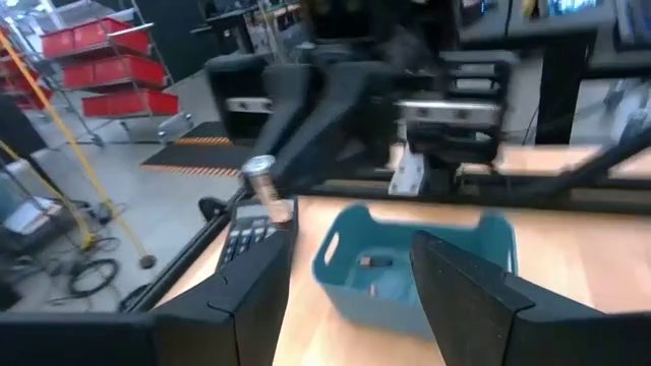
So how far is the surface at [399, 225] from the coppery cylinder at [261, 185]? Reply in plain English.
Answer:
The vector from the surface at [399, 225] to the coppery cylinder at [261, 185] has a length of 0.3 meters.
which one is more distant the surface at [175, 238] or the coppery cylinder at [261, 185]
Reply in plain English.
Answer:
As for the surface at [175, 238] and the coppery cylinder at [261, 185], the farther away is the surface at [175, 238].
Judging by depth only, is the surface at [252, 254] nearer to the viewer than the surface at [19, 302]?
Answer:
yes
